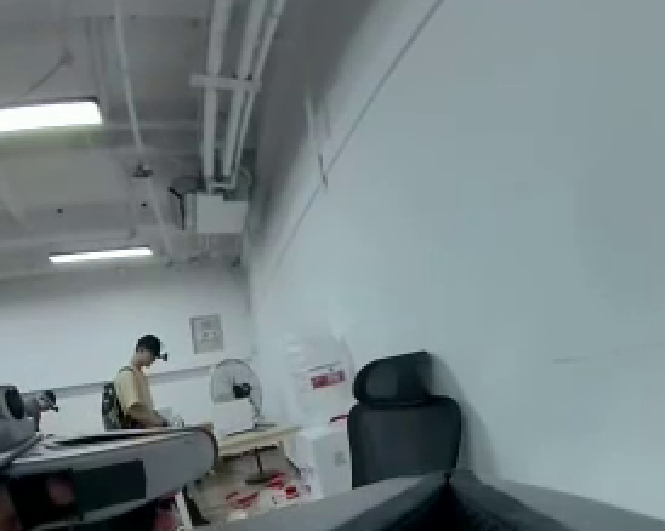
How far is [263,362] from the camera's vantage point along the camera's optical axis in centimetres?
495.3

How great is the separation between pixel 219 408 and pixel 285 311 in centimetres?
95.7

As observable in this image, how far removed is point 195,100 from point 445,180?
288.0cm

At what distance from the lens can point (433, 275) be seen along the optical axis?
1071 mm

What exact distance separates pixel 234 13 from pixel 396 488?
220.8 cm

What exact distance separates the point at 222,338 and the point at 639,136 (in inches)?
228.95

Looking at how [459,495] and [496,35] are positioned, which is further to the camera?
[496,35]

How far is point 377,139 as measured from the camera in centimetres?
140.9

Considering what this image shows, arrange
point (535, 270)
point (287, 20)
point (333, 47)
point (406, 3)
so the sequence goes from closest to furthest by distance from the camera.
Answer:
point (535, 270)
point (406, 3)
point (333, 47)
point (287, 20)

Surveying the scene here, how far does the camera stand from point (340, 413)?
1.746 meters

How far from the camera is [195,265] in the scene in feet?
19.201

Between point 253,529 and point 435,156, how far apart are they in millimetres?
1078

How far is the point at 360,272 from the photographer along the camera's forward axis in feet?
5.301

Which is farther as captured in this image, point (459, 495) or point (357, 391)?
point (357, 391)

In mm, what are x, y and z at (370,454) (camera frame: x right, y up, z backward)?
(100, -640, -1164)

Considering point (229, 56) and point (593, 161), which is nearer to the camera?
point (593, 161)

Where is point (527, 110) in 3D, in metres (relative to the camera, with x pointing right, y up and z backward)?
(0.402, 0.351, -0.690)

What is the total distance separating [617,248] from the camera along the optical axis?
1.649 feet

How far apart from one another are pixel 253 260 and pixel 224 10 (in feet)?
11.134

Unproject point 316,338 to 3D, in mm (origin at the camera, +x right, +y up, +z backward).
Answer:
(-86, -364, -1878)

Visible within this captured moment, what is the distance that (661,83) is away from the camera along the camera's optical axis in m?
0.402

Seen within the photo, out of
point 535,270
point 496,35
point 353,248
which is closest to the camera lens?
point 535,270

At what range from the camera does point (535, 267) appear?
2.264ft
